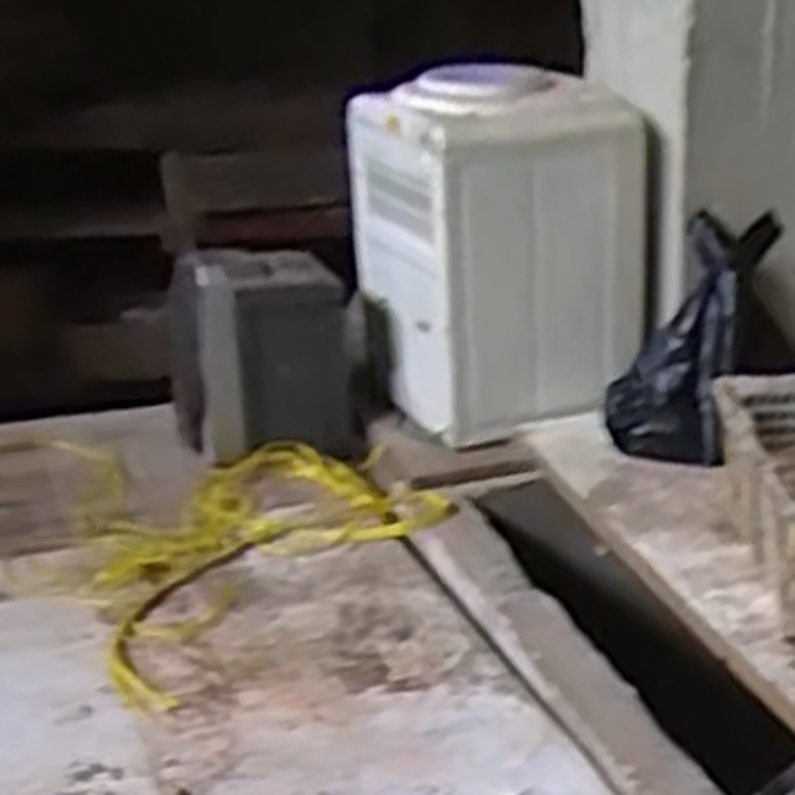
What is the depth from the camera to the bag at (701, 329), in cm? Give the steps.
Opposite edges: (773, 210), (651, 460)
True size across the line of sight ~ 35.4 cm
Size in pixels = sqrt((773 - 651)**2 + (460 - 210)**2) = 278 px
Focal length ~ 1370 px
Distance = focal length * true size / size in pixels = 1370 * 35.4 / 278 = 174.5 cm
